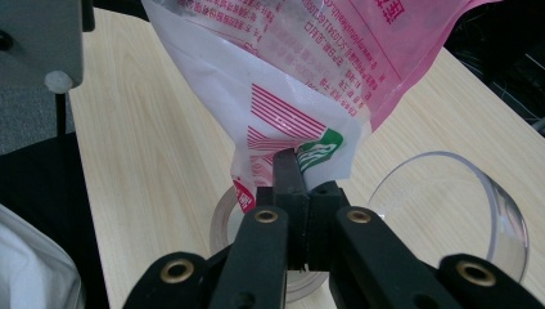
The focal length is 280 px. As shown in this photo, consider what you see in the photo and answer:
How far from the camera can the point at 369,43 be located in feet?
0.382

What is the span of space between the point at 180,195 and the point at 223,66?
20.2cm

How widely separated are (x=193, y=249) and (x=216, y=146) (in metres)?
0.110

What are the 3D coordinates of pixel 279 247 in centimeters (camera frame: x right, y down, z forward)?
(0.2, 2.0, 6.1)

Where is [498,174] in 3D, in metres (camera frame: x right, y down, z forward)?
(0.297, 0.027, 0.364)

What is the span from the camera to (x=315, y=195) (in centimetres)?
8.2

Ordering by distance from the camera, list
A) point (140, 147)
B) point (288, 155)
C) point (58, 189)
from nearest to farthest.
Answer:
point (288, 155) < point (140, 147) < point (58, 189)

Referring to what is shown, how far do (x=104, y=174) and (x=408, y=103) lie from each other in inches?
15.49

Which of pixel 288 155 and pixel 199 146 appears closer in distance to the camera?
pixel 288 155

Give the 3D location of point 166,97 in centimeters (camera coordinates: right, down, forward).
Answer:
(-12.3, -6.7, 32.6)

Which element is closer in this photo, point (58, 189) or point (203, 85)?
point (203, 85)

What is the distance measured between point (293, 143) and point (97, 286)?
0.294m

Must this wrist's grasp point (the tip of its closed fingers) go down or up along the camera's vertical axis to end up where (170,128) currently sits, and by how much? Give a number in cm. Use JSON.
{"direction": "up", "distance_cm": 3.5}

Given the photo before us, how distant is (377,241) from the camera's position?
2.49 inches

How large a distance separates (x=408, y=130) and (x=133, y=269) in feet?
1.161

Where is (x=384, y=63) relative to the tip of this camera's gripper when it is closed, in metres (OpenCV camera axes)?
(0.040, -0.046, 0.009)

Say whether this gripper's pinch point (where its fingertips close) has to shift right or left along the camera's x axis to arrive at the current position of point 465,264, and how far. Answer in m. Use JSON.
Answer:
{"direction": "right", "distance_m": 0.032}

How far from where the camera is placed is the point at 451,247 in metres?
0.291

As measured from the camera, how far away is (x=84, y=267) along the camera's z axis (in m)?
0.289

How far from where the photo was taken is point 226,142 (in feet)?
1.011

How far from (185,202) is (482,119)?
1.452 ft

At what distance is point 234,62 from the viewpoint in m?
0.089

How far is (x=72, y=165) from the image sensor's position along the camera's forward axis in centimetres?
33.3

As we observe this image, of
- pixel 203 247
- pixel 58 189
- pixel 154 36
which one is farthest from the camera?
pixel 154 36

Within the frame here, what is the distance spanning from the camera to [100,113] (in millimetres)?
297

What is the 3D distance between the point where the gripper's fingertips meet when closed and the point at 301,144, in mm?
11

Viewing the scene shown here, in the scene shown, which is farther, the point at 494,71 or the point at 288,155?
the point at 494,71
